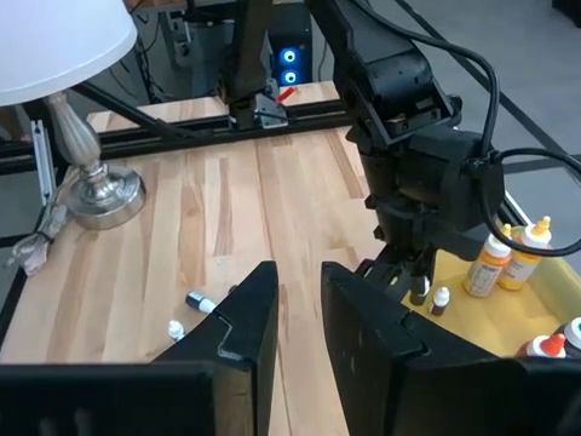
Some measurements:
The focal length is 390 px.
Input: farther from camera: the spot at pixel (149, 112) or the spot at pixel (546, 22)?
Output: spot at pixel (546, 22)
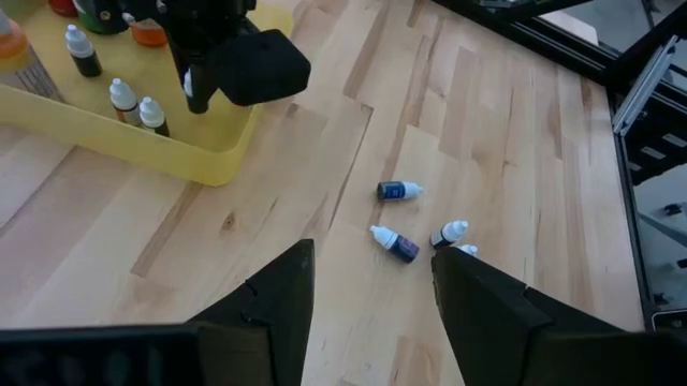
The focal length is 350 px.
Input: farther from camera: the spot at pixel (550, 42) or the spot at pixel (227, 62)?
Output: spot at pixel (550, 42)
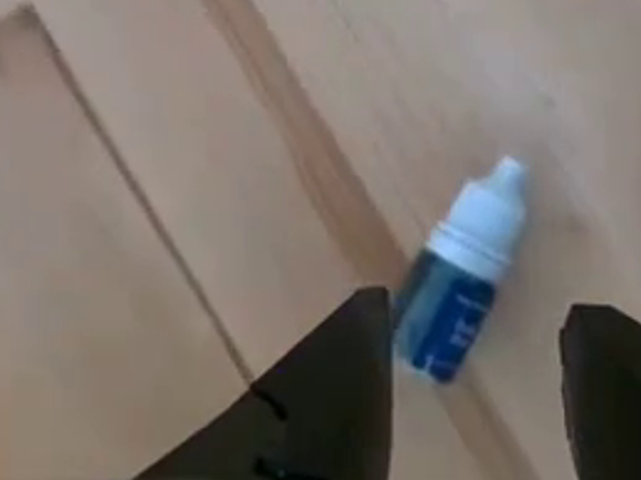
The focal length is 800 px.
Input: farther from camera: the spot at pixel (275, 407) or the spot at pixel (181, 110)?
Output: spot at pixel (181, 110)
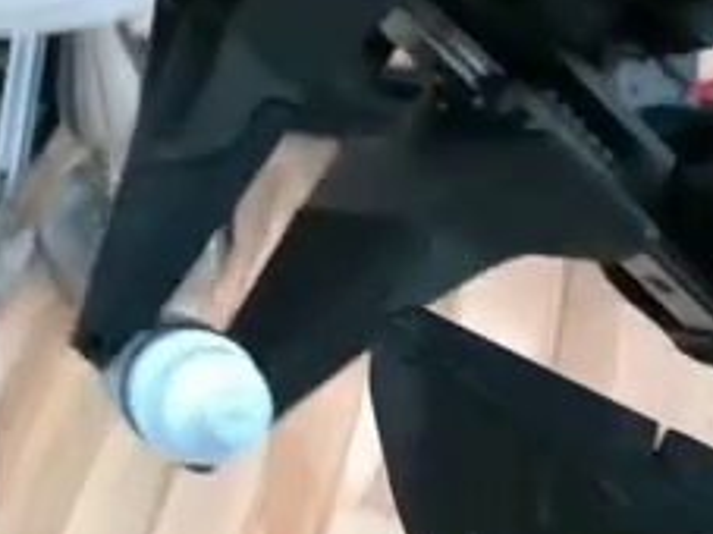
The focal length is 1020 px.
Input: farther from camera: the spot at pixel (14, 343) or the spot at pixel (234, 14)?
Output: spot at pixel (14, 343)
